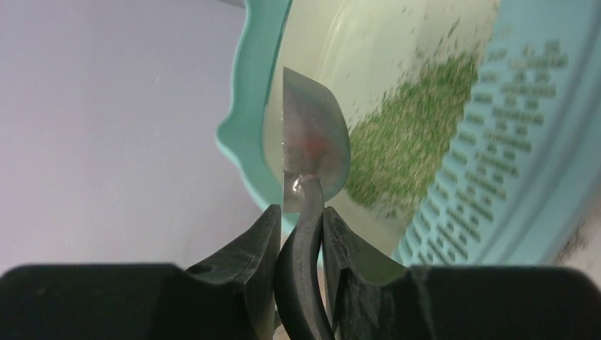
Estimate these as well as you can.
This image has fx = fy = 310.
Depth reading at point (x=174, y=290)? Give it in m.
around 0.036m
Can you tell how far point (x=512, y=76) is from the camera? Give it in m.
around 0.174m
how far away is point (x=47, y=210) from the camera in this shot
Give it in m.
around 0.598m
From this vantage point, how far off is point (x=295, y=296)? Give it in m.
around 0.102m
